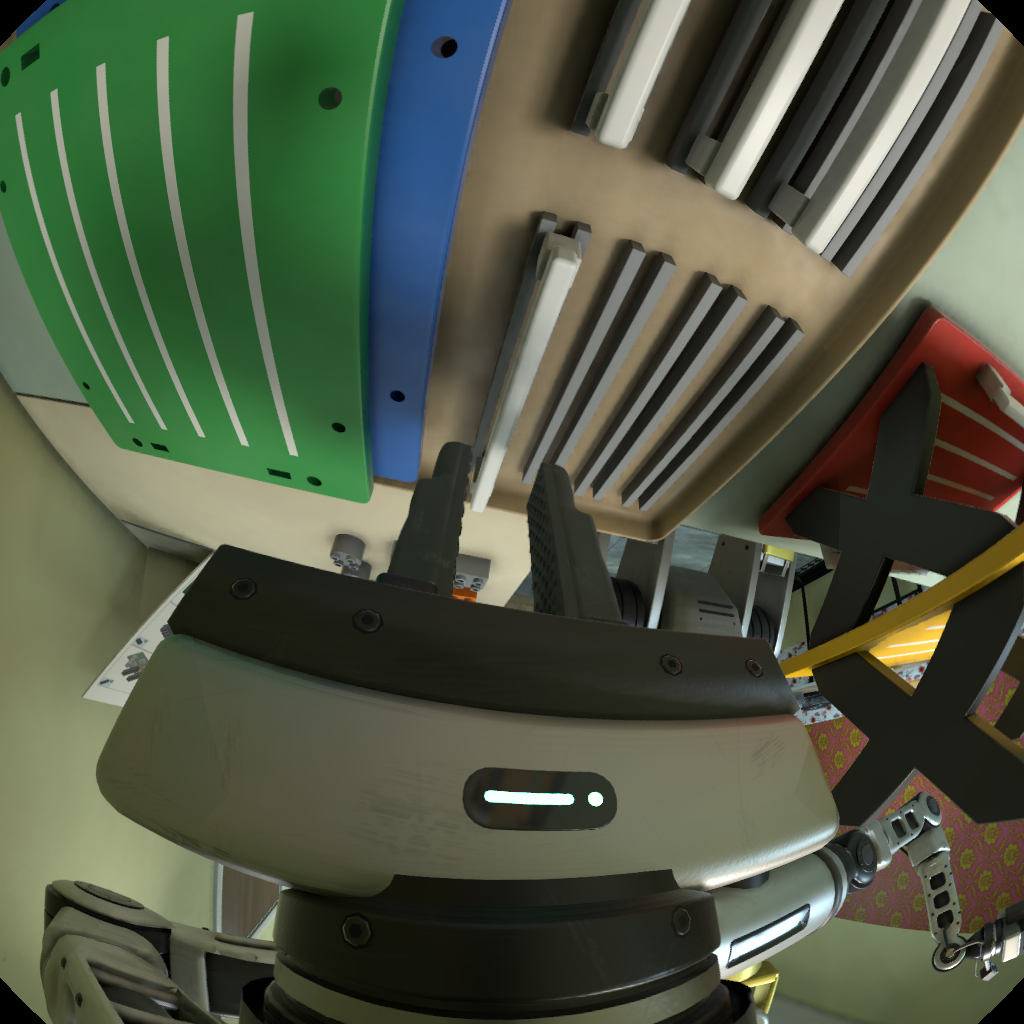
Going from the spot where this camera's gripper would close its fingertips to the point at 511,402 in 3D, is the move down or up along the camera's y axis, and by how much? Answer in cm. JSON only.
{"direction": "up", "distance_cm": 2.9}

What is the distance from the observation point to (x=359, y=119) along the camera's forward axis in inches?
2.57

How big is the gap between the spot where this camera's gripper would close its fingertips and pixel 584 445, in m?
0.09

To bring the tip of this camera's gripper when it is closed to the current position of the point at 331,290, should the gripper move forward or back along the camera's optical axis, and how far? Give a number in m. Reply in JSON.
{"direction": "back", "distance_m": 0.041}

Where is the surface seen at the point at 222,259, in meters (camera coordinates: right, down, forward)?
(-0.096, -0.084, 0.097)

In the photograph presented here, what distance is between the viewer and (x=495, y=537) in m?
0.34

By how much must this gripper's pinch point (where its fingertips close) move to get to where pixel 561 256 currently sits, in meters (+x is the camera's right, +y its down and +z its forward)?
(0.019, -0.061, -0.047)

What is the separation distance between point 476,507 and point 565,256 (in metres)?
0.14

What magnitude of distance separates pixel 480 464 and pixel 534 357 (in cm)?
9.9

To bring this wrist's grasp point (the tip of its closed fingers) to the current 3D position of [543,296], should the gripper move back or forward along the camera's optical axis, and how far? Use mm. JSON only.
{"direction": "back", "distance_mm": 37}

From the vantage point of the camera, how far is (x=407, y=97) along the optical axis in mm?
67

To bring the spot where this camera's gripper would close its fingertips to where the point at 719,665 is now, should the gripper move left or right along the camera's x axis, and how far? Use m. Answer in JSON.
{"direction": "right", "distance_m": 0.043}

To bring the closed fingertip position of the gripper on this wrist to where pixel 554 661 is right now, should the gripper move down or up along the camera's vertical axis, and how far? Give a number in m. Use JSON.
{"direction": "down", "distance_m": 0.036}

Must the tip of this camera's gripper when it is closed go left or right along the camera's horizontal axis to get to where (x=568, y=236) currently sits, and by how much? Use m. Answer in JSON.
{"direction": "right", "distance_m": 0.025}

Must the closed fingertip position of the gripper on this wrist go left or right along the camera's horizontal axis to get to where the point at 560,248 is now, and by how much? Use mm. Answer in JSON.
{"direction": "right", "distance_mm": 19}

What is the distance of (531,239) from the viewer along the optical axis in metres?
0.13

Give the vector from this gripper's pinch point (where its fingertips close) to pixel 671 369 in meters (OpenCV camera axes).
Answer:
(0.078, -0.053, 0.024)

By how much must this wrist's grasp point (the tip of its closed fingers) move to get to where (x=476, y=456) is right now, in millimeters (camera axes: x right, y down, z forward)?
(-16, -18, 79)

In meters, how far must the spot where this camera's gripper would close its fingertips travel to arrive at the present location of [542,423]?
0.08

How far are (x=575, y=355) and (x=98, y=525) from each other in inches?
26.65
